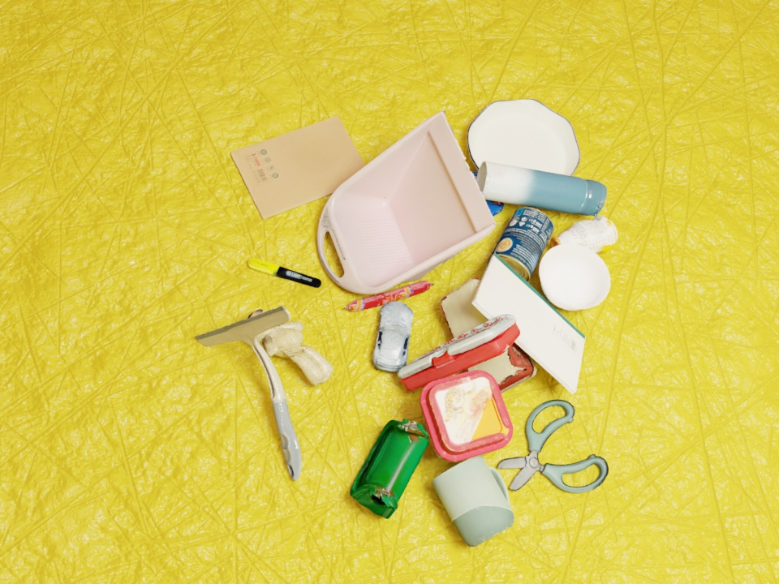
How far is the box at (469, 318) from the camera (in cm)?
114.4
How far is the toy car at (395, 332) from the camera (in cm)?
117.3
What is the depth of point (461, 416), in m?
1.020
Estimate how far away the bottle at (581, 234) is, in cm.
126.4
